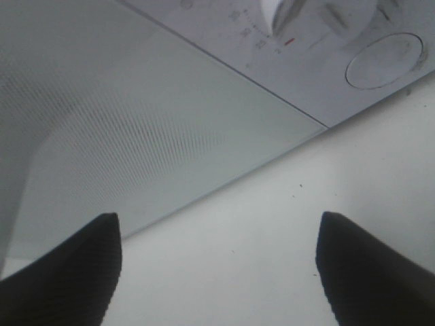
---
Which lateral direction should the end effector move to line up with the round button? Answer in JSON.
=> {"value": "right"}
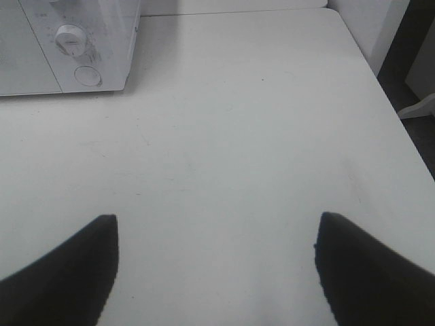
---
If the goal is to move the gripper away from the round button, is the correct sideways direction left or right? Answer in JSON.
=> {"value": "right"}
